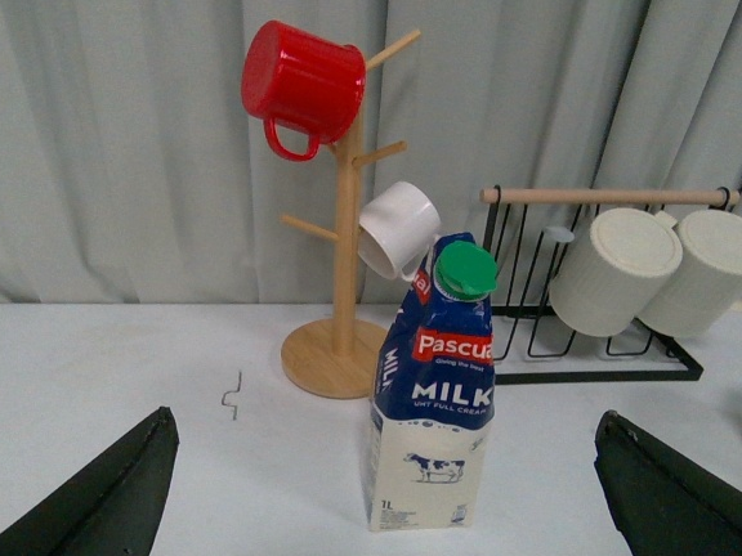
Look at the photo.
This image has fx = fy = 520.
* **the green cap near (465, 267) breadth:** 1.2in
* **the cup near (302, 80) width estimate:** 3.6in
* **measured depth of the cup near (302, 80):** 13.8in
